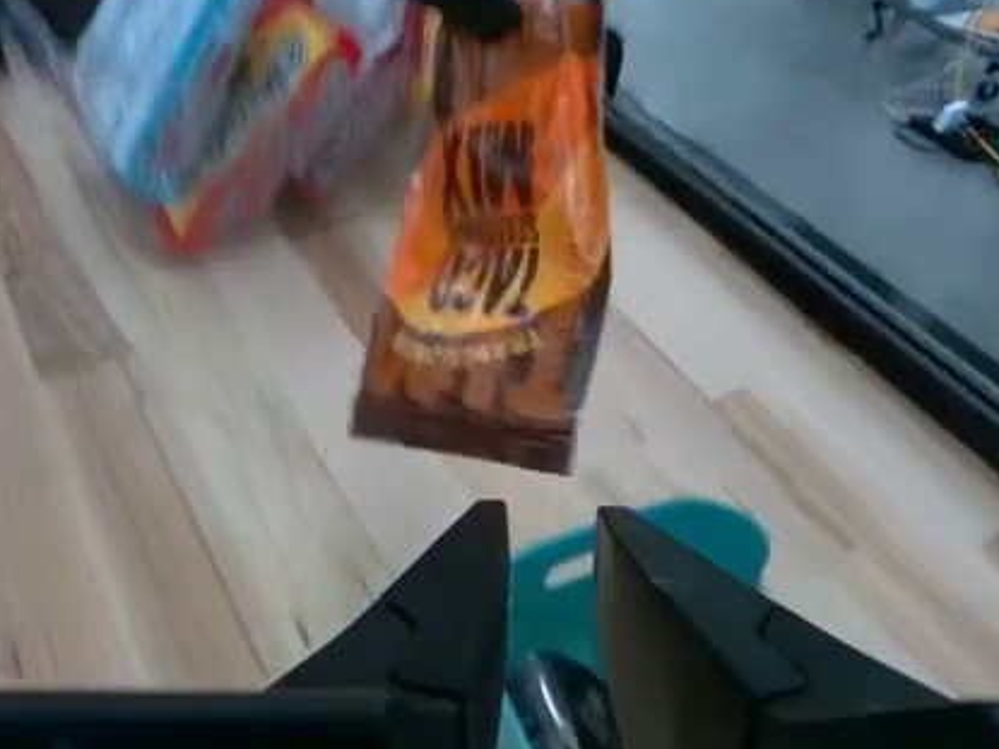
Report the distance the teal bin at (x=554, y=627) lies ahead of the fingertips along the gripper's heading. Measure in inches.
5 in.
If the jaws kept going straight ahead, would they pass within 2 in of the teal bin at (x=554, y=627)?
No.
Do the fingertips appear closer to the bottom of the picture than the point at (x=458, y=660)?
No.
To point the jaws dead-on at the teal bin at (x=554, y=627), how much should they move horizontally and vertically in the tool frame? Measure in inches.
Right: 1 in, then down: 4 in.
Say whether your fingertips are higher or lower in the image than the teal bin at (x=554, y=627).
Higher.
